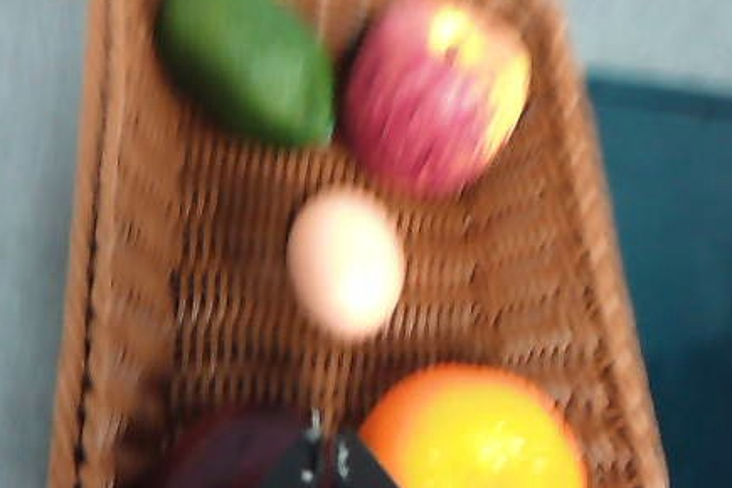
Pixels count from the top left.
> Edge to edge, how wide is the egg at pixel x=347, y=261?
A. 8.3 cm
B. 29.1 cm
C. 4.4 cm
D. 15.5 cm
C
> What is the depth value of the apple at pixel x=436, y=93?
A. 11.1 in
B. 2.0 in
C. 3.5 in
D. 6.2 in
A
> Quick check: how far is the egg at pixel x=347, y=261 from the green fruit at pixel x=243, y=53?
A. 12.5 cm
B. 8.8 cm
B
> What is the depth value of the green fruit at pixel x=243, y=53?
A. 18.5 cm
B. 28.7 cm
B
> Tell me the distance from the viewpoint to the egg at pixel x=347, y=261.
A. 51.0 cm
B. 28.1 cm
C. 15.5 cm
B
